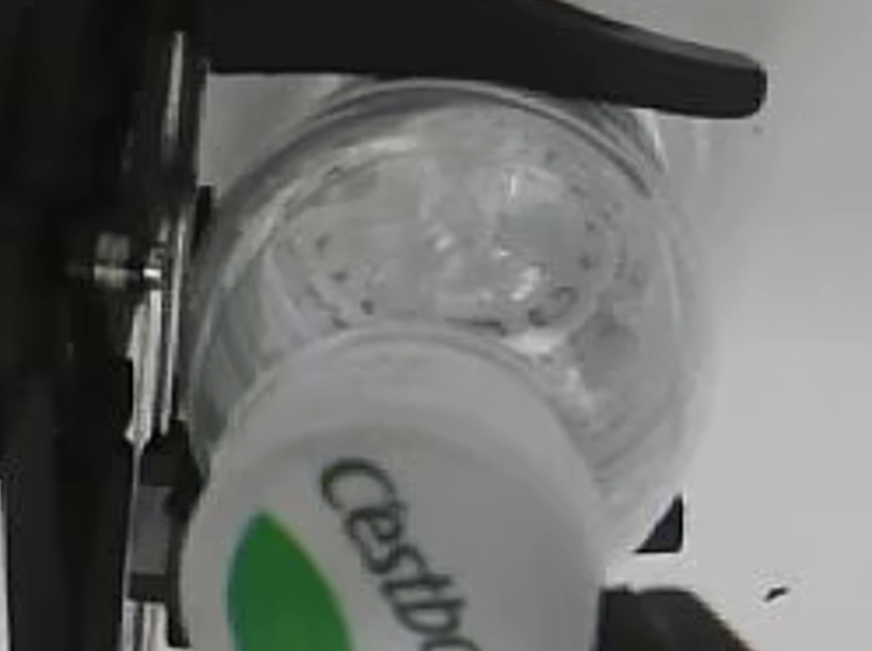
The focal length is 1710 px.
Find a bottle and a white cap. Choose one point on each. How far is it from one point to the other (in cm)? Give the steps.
Bottle: at (425, 411), depth ≈ 12.3 cm
White cap: at (393, 533), depth ≈ 12.1 cm
Offset across the image ≈ 0.9 cm
Depth offset = 12.3 - 12.1 = 0.2 cm
Total distance = √(offset across the image² + depth offset²) = √(0.9² + 0.2²) = 0.9 cm
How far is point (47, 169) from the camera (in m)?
0.202
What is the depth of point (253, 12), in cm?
20.3
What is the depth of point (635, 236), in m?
0.192
